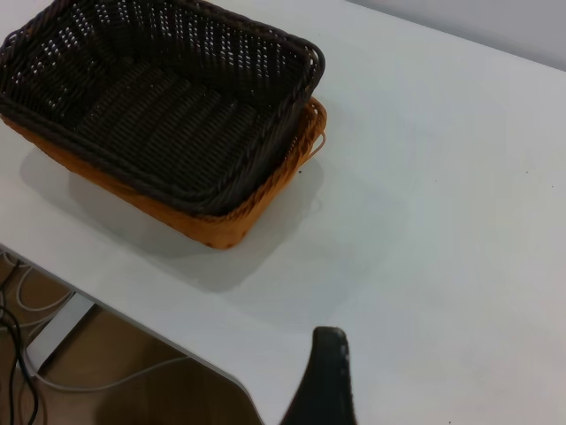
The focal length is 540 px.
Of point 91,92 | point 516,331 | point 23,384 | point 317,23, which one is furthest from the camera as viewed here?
point 23,384

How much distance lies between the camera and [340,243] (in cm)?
56.2

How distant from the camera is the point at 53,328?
57.25 inches

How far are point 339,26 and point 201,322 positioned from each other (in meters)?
0.484

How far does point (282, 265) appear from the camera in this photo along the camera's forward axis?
0.548 meters

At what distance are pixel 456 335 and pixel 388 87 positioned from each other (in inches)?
13.39

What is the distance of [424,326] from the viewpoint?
51.0 centimetres

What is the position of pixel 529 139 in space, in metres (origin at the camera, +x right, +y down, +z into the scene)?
(0.298, -0.092, 0.645)

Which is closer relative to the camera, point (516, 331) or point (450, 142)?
point (516, 331)

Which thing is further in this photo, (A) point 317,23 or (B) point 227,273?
(A) point 317,23

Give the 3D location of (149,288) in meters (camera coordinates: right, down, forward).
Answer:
(-0.129, 0.071, 0.537)

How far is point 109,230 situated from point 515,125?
490 millimetres

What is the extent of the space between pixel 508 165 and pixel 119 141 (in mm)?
436

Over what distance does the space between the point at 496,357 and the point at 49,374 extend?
1223mm

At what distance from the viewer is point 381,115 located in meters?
0.669

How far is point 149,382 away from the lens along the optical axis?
1.371m

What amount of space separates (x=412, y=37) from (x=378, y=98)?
0.137m

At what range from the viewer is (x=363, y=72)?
28.21 inches

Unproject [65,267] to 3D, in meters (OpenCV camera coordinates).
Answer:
(-0.216, 0.052, 0.552)

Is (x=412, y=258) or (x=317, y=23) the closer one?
(x=412, y=258)

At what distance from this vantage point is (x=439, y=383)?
47.8cm

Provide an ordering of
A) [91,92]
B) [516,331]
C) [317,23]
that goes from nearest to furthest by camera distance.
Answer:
[516,331] → [91,92] → [317,23]

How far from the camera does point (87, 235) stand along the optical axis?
1.880 feet
